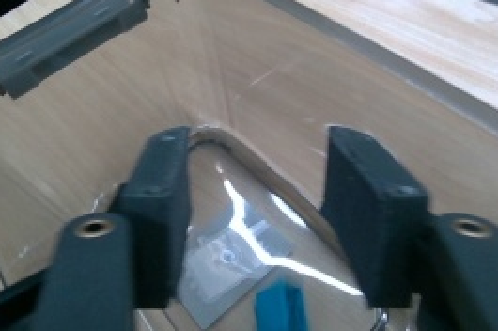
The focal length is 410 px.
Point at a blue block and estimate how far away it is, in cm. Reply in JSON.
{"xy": [280, 315], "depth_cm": 20.8}
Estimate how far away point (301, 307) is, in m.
0.22
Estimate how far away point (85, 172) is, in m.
0.28
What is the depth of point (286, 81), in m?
0.22
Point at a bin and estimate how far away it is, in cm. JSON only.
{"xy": [61, 31], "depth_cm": 21.9}
